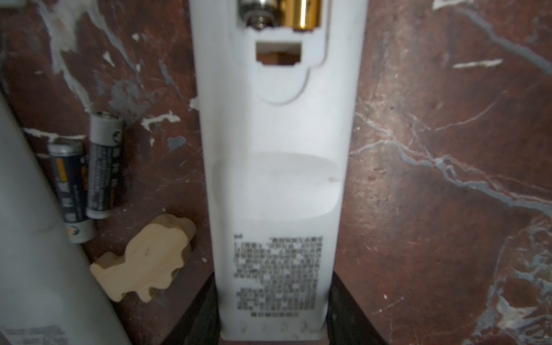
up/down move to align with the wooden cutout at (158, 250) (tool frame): 1.9 cm up.
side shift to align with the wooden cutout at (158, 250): 5.2 cm to the left.
